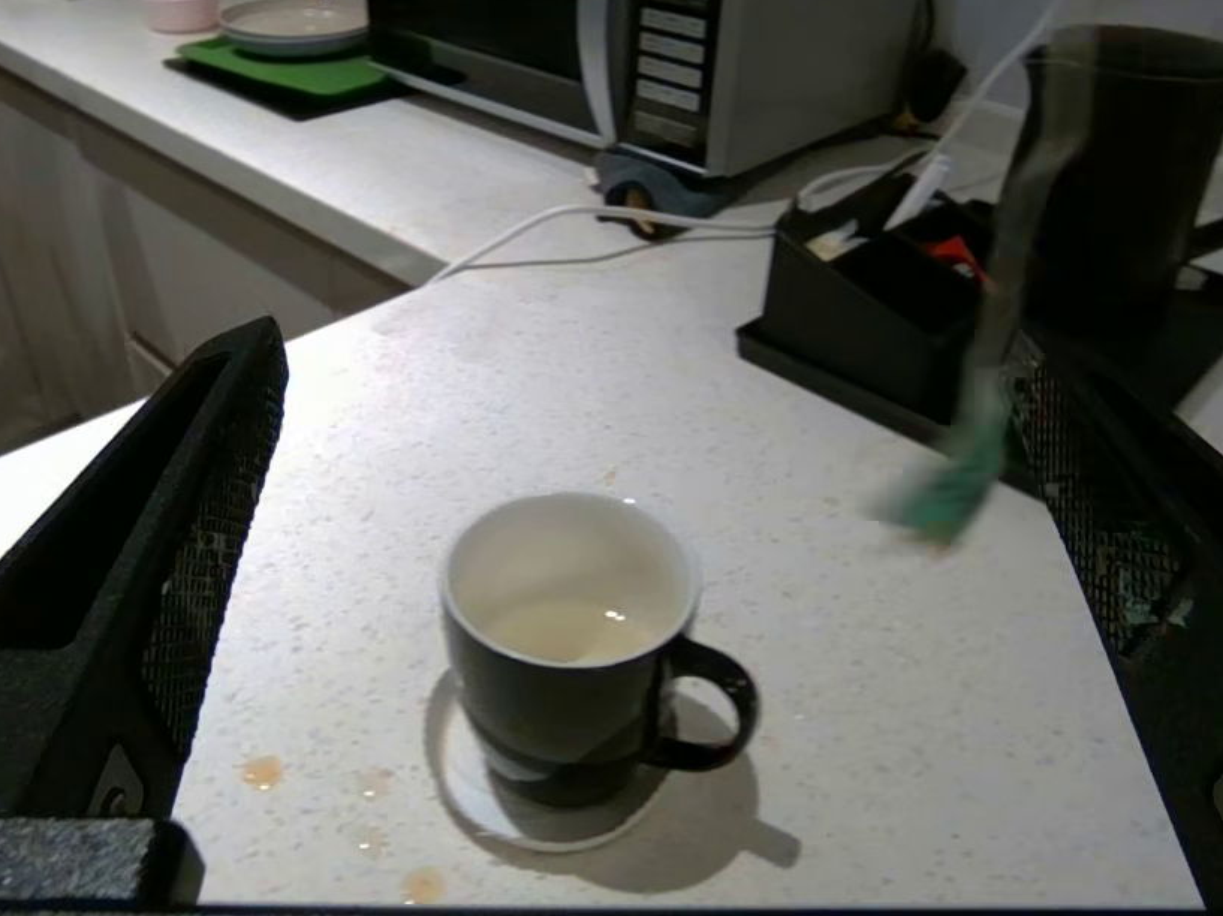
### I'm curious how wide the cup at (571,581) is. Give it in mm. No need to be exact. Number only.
85

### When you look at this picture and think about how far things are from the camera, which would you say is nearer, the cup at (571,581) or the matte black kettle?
cup

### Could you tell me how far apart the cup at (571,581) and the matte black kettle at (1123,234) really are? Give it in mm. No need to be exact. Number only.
455

